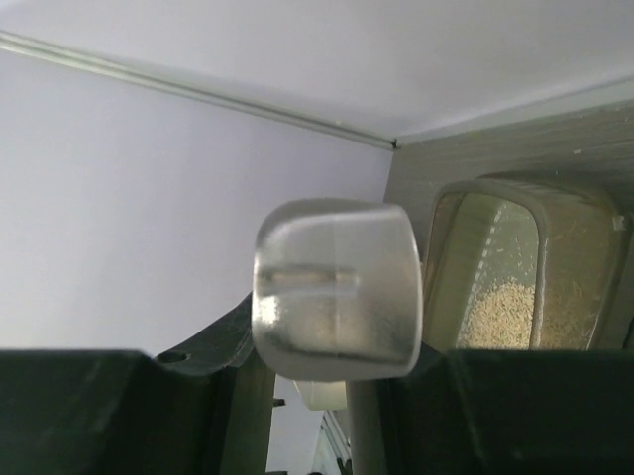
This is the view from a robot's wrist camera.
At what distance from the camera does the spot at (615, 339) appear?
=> Roughly 0.347 m from the viewpoint.
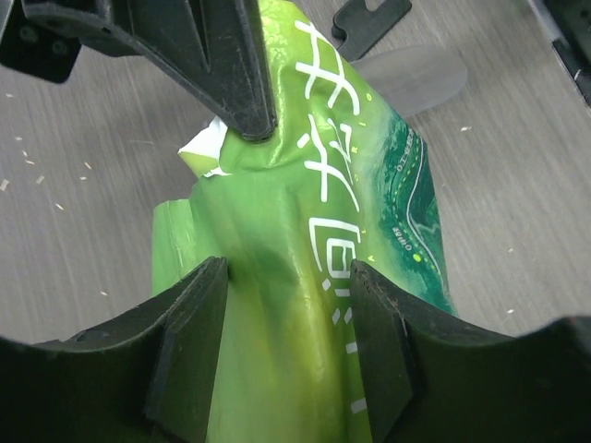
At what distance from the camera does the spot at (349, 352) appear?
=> Roughly 0.134 m from the viewpoint.
